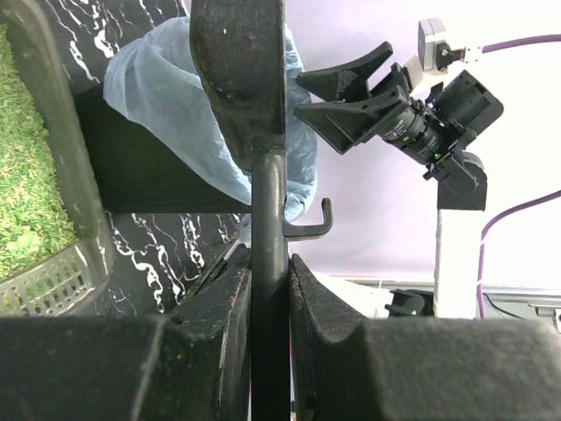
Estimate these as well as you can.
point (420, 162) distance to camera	47.9 centimetres.
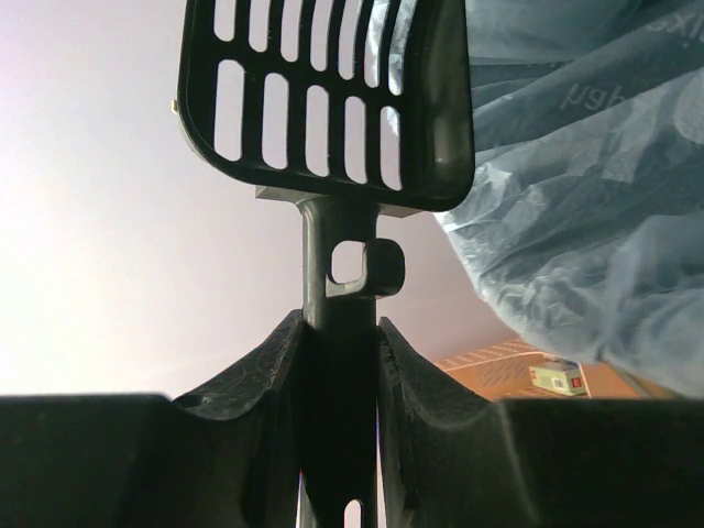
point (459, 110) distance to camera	15.1 centimetres.
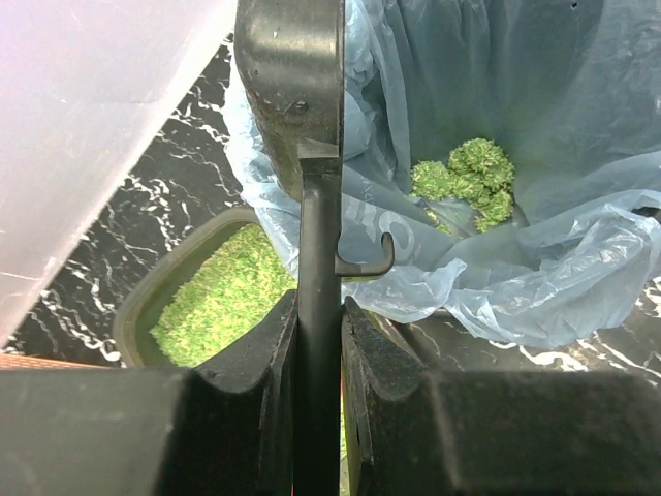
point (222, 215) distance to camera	41.8 centimetres.
